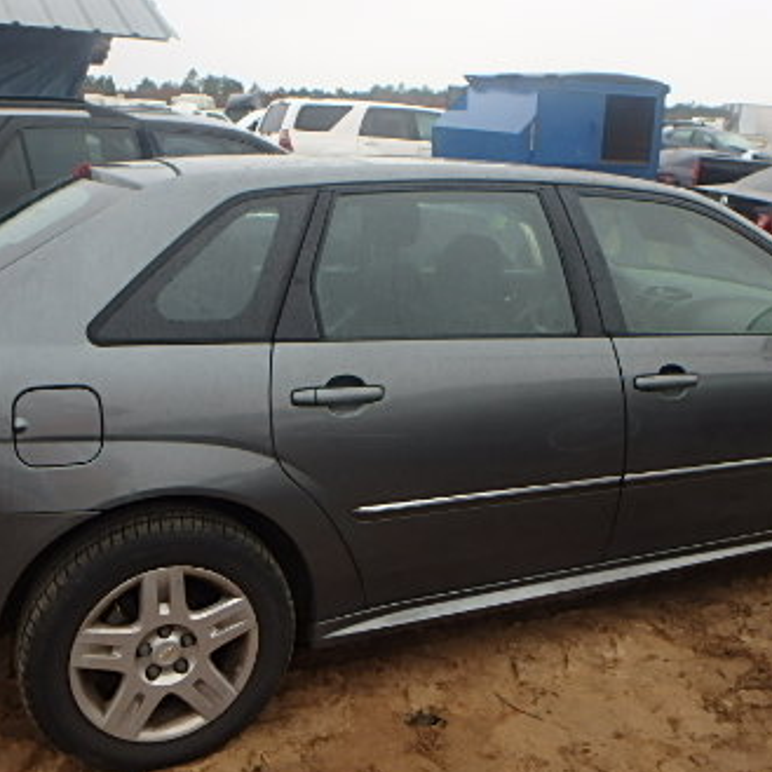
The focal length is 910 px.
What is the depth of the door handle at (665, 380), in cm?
262.5
